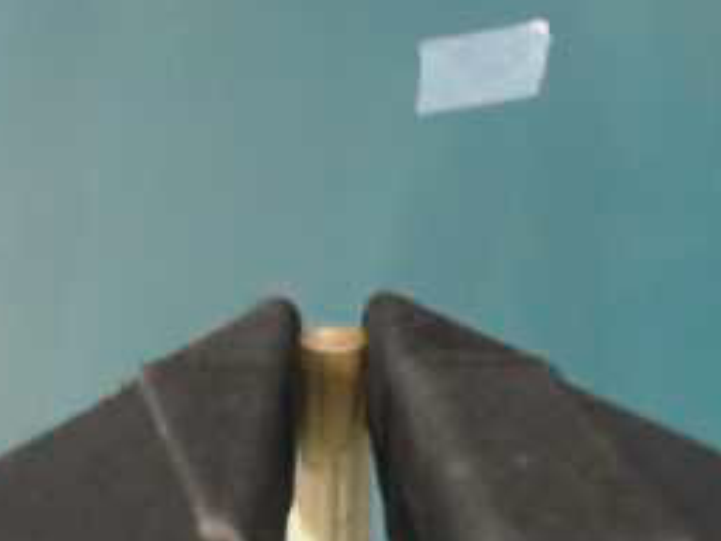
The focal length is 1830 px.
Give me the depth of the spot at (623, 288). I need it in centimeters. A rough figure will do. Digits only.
36
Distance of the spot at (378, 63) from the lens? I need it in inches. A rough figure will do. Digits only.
16
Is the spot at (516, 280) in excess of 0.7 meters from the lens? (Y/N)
N
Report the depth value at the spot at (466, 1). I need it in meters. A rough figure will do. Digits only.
0.40
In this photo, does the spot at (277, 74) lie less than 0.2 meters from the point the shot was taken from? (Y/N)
N
